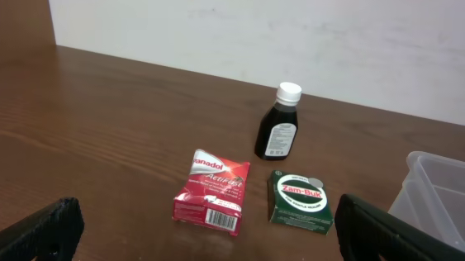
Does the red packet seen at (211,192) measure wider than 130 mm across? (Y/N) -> N
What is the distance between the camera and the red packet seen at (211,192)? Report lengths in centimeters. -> 27.4 cm
